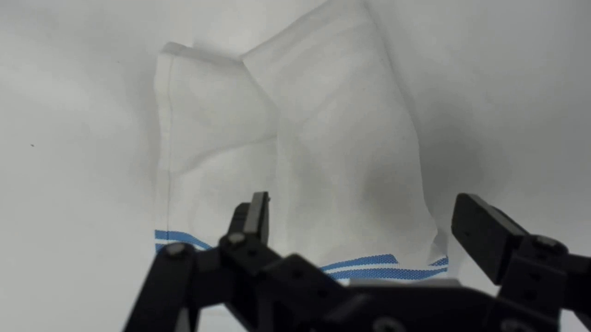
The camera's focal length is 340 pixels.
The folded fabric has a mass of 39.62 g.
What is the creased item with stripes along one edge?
It is a cloth, something like a towel or napkin.
Give me the range from the camera to the spot at (341,152). Use inches. Roughly is fine. Say it as you would aloud.
nine inches
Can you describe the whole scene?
The view looks down on a pale, plain surface with a folded, creased piece of fabric lying on it. Black gripper parts reach in from the bottom and lower right, covering some of the fabric's near edge.
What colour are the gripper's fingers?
The gripper's fingers are black.
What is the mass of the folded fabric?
The folded fabric has a mass of 39.62 g.
